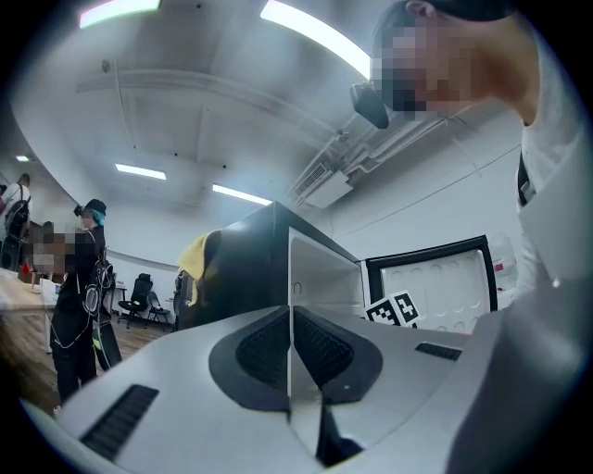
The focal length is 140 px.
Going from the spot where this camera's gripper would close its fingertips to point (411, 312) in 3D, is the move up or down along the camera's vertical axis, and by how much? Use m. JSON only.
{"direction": "down", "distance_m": 0.086}

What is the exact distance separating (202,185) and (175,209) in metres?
1.033

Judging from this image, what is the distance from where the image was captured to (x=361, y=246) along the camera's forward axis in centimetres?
239.8

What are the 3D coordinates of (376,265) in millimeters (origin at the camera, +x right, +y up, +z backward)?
(252, -90, -397)

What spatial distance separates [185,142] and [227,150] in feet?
2.755

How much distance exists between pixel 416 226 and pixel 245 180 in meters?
3.427

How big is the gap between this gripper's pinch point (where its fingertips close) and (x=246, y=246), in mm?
89

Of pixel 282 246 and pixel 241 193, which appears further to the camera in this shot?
pixel 241 193

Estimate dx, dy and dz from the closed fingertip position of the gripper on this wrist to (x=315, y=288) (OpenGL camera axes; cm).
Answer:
(6.4, -14.0, -38.7)

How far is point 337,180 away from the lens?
2.332m

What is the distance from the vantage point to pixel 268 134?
2.036m

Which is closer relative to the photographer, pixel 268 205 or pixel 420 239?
pixel 268 205

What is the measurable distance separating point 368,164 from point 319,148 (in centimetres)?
88.7

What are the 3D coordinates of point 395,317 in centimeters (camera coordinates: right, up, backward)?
(16.8, -13.7, -18.9)

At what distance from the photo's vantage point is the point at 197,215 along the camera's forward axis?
3.268 m

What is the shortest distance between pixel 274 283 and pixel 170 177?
13.085 ft

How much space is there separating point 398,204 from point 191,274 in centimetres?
256.1

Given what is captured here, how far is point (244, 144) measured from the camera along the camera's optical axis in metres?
2.185

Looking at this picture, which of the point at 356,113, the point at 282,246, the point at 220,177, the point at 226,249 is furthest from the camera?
the point at 220,177

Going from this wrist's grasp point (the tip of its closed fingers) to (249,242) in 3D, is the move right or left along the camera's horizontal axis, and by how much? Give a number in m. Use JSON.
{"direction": "left", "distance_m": 0.060}

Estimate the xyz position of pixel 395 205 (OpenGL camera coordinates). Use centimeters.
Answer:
(160.8, 51.4, -196.2)

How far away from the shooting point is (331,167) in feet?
7.489

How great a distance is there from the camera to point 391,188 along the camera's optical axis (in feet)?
6.681

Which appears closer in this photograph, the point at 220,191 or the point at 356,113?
the point at 356,113

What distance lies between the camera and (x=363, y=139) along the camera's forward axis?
189.6cm

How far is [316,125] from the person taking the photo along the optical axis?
6.272 feet

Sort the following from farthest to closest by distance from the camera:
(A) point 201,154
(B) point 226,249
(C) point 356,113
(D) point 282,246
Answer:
(A) point 201,154
(C) point 356,113
(B) point 226,249
(D) point 282,246
